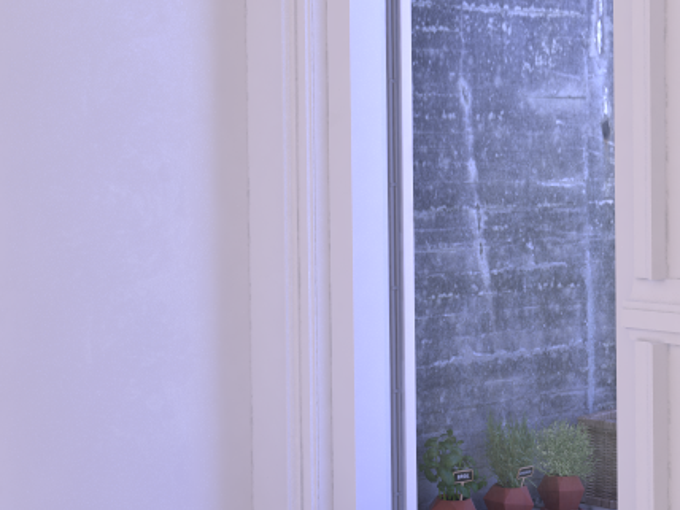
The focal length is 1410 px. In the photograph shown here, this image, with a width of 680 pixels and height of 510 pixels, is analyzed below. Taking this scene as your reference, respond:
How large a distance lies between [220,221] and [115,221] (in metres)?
0.34

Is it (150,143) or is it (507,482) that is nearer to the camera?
(150,143)

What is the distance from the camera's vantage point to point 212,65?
3.83m

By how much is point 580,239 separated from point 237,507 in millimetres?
1212

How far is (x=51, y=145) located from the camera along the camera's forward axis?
11.5 feet

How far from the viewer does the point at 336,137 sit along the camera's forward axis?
3721 millimetres

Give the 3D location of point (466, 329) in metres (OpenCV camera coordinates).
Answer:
(0.34, 0.20, 3.91)

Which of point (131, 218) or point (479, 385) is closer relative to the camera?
point (131, 218)

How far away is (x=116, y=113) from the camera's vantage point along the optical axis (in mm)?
3634

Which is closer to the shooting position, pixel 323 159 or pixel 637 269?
pixel 637 269

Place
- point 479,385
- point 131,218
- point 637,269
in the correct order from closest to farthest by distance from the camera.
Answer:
point 637,269 < point 131,218 < point 479,385

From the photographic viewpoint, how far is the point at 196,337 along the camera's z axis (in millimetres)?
3838

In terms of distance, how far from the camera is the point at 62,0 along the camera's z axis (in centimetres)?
351

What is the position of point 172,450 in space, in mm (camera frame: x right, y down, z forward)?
(-453, 527, 3802)

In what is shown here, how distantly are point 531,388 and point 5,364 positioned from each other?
1.45m

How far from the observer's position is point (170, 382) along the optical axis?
12.4 feet

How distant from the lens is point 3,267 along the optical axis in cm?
344

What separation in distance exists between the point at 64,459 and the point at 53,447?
0.05m

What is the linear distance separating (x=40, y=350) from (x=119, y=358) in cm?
24

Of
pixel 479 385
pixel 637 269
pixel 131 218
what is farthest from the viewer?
pixel 479 385

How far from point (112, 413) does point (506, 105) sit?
1.35 metres

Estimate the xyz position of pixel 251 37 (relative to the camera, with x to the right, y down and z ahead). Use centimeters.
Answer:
(-24, -60, 389)

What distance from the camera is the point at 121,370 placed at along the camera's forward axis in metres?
3.68
